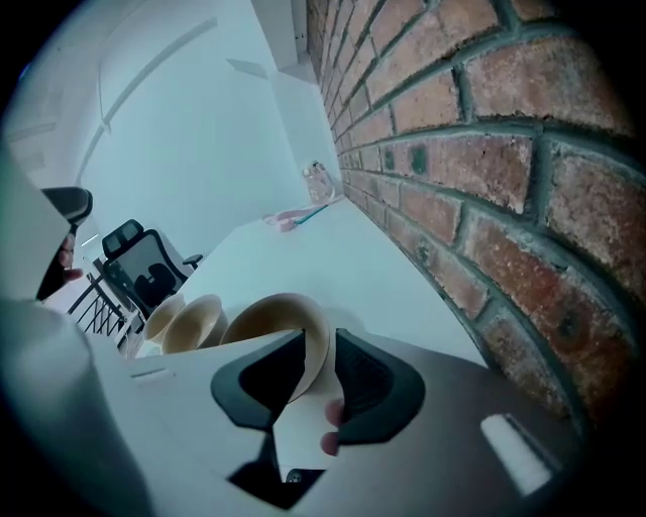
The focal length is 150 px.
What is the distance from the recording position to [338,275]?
246mm

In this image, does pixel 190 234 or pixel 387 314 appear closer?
pixel 387 314

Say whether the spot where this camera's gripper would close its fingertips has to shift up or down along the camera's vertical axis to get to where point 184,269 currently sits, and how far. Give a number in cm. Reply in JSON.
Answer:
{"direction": "down", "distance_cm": 6.5}

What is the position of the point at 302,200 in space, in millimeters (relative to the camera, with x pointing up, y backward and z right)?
(312, -824, -110)

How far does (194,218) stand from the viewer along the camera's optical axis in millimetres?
868

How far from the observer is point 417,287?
18.1 centimetres

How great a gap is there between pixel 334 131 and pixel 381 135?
0.423m

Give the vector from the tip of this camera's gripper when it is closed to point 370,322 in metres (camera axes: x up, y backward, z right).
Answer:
(-0.024, -0.057, 0.064)

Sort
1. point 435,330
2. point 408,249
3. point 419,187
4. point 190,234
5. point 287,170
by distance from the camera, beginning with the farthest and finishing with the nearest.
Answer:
point 190,234 > point 287,170 > point 408,249 > point 419,187 > point 435,330

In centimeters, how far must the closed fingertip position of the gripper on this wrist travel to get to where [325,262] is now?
18.6

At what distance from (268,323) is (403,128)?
284mm

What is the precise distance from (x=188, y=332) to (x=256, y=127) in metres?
0.915

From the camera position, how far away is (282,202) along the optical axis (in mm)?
839

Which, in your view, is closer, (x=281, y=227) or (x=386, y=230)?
(x=386, y=230)

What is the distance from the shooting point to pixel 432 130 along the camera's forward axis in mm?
102

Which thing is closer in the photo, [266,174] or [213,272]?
[213,272]

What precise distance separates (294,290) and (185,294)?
34.3cm

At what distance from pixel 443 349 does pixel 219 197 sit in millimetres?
1123

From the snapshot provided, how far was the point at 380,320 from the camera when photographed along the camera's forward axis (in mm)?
162

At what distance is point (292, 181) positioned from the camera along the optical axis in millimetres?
778

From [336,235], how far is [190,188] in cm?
104.8

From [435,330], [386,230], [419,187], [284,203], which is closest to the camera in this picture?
[435,330]

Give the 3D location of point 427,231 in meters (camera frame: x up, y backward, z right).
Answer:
(0.031, -0.170, 0.135)

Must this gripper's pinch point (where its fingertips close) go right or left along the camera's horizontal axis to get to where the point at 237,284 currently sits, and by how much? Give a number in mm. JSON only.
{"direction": "left", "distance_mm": 175}

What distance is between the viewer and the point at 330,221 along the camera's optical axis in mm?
450

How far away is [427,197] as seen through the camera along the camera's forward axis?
0.151 m

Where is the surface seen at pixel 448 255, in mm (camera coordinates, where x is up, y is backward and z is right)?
(0, -139, 140)
